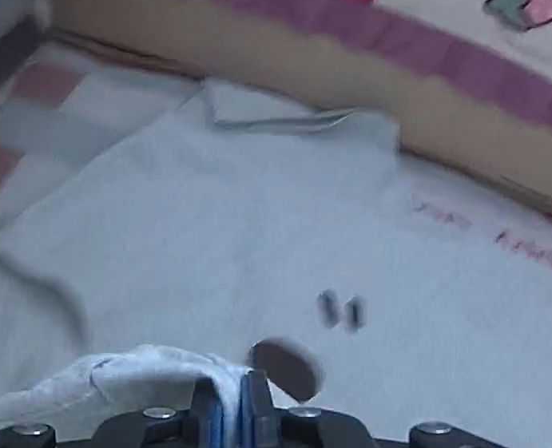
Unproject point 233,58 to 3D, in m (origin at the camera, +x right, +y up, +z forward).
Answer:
(-0.038, 0.154, 0.543)

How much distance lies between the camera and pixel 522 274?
0.475 m

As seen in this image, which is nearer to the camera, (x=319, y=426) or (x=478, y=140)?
(x=319, y=426)

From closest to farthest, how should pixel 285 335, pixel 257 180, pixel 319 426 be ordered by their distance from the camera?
pixel 319 426 → pixel 285 335 → pixel 257 180

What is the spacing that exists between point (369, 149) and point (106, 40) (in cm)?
26.8

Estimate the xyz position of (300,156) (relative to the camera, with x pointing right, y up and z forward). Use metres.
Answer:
(0.021, 0.056, 0.494)

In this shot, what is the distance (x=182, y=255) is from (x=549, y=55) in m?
0.381

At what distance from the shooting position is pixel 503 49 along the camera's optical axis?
0.505 meters

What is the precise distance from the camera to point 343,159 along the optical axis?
0.510 meters

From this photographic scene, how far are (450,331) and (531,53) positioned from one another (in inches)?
10.95

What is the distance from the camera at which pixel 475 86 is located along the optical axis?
20.87 inches

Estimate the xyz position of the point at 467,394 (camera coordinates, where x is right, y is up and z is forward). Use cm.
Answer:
(12.7, -10.9, 36.7)

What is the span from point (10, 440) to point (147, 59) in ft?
1.664

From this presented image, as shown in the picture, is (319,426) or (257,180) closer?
(319,426)

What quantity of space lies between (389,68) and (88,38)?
0.286m

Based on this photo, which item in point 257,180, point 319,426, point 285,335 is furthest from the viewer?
point 257,180

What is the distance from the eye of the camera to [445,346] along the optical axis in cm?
39.1

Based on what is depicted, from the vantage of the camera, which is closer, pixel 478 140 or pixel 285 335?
pixel 285 335

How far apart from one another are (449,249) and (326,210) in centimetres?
10.5

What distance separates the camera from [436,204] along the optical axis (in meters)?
0.516

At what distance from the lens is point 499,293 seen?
1.467 feet

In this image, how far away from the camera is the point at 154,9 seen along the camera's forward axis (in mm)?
519

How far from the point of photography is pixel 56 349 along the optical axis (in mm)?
311
